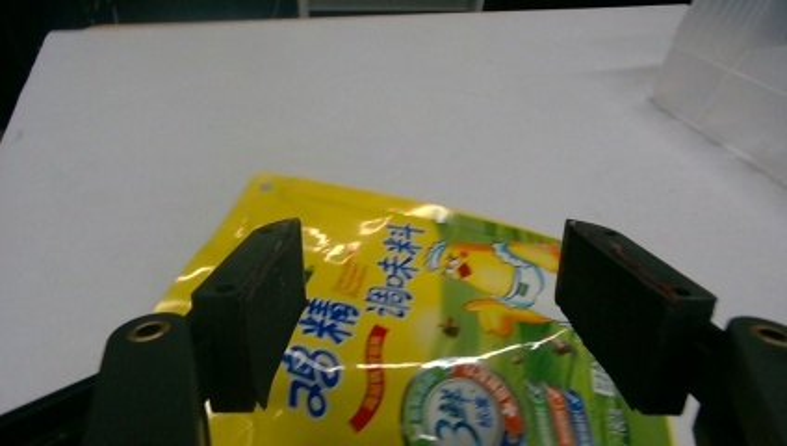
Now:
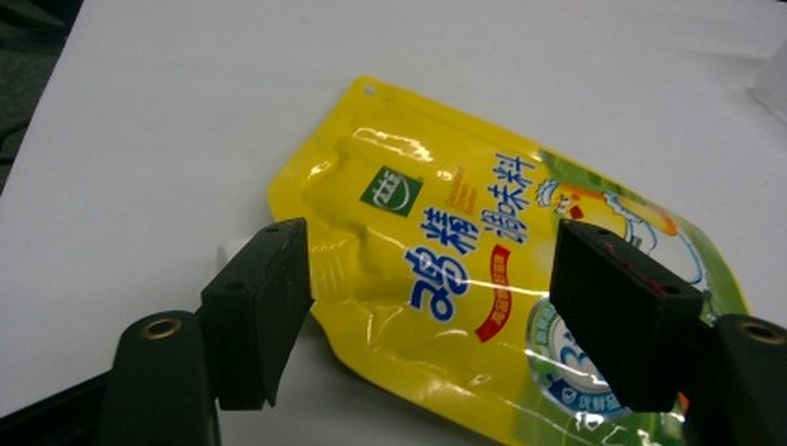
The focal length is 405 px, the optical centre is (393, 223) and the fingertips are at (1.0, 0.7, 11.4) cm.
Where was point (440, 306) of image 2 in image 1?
[315, 403]
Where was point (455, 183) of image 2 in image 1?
[346, 264]
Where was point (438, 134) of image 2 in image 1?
[331, 217]
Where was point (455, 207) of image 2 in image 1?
[341, 291]
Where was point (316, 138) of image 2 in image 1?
[209, 247]
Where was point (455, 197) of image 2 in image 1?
[344, 280]
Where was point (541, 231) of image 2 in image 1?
[427, 298]
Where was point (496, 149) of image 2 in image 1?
[388, 220]
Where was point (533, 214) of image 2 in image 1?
[421, 281]
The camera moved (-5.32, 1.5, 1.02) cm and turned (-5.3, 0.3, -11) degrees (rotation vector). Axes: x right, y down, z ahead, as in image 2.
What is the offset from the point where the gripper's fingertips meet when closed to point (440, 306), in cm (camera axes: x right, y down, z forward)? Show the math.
In image 1: (315, 403)
Lens distortion: small
Without the rotation = (315, 403) rotated by (5.3, -0.3, 11) degrees = (287, 343)
Parallax in x = 287 − 440 = -153 px
Pixels from centre = 287 − 393 = -106 px
Depth = (focal length × move right − pixels from centre × move ahead) ÷ parallax = (405 × (-5.32) − (-106) × 1.02) ÷ (-153) = (-2154.6 − (-108.12)) ÷ (-153) = -2046.48 ÷ (-153) = 13.4 cm
Right of the camera = (x − centre x) × depth ÷ focal length = (440 − 393) × 13.4 ÷ 405 = 1.6 cm
Down from the camera = (y − centre y) × depth ÷ focal length = (306 − 223) × 13.4 ÷ 405 = 2.7 cm
Offset = (right, down, depth) − fingertips = (1.6, 2.7, 13.4) − (1.0, 0.7, 11.4) = (0.6, 2.0, 2.0) cm
Between the fingers? no
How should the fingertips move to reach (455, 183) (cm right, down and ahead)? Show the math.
In image 1: (346, 264)
Lens distortion: small
Without the rotation = (346, 264) rotated by (5.3, -0.3, 11) degrees = (341, 217)
Parallax in x = 341 − 455 = -114 px
Pixels from centre = 341 − 393 = -52 px
Depth = (focal length × move right − pixels from centre × move ahead) ÷ parallax = (405 × (-5.32) − (-52) × 1.02) ÷ (-114) = (-2154.6 − (-53.04)) ÷ (-114) = -2101.56 ÷ (-114) = 18.4 cm
Right of the camera = (x − centre x) × depth ÷ focal length = (455 − 393) × 18.4 ÷ 405 = 2.8 cm
Down from the camera = (y − centre y) × depth ÷ focal length = (183 − 223) × 18.4 ÷ 405 = -1.8 cm
Offset = (right, down, depth) − fingertips = (2.8, -1.8, 18.4) − (1.0, 0.7, 11.4) = (1.8, -2.5, 7.0) cm
Between the fingers? no
